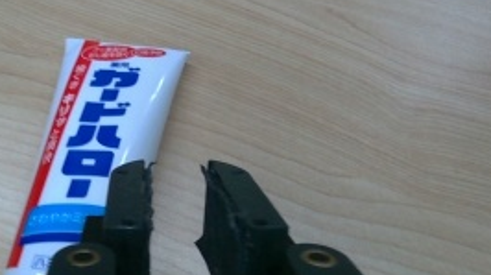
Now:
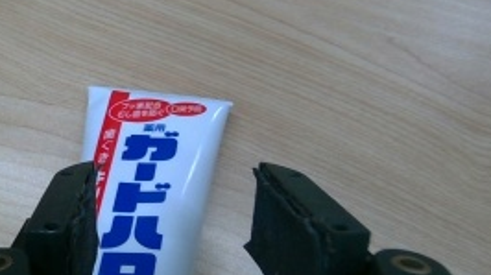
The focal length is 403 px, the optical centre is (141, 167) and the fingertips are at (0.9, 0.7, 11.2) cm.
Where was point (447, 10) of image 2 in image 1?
out of view
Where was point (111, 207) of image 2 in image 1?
[78, 119]
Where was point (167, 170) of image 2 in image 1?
[128, 93]
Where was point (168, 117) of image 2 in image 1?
[133, 57]
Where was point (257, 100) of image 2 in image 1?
[213, 54]
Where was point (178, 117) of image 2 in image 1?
[141, 57]
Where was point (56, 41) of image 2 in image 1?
[40, 8]
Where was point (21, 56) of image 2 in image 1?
[9, 19]
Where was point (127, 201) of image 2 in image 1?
[92, 115]
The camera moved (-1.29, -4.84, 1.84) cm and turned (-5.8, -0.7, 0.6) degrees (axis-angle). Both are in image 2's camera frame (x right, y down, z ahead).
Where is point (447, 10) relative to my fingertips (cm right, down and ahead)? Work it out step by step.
Match in image 1: out of view, so can't triangulate
Depth by eye ≈ 19.3 cm
Right of the camera ≈ 14.8 cm
Down from the camera ≈ -7.6 cm
From the fingertips = (right, down, depth) - fingertips = (14.8, -7.6, 19.3) - (0.9, 0.7, 11.2) = (13.9, -8.3, 8.1) cm
Would the fingertips close on that exact spot? no
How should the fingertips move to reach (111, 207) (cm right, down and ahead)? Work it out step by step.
Match in image 1: (78, 119)
Lens distortion: small
With the camera's turn undone = (78, 119) rotated by (5.8, 0.7, -0.6) degrees = (81, 78)
Shift in y = 78 - 207 = -129 px
Pixels from centre = 78 - 167 = -89 px
Depth = (focal length · move down - pixels from centre · move ahead) / shift = (403 · (-4.84) - (-89) · 1.84) / (-129) = (-1950.52 - (-163.76)) / (-129) = -1786.76 / (-129) = 13.9 cm
Right of the camera = (x - centre x) · depth / focal length = (111 - 141) · 13.9 / 403 = -1.0 cm
Down from the camera = (y - centre y) · depth / focal length = (207 - 167) · 13.9 / 403 = 1.4 cm
From the fingertips = (right, down, depth) - fingertips = (-1.0, 1.4, 13.9) - (0.9, 0.7, 11.2) = (-1.9, 0.7, 2.7) cm
Would the fingertips close on that exact spot? no
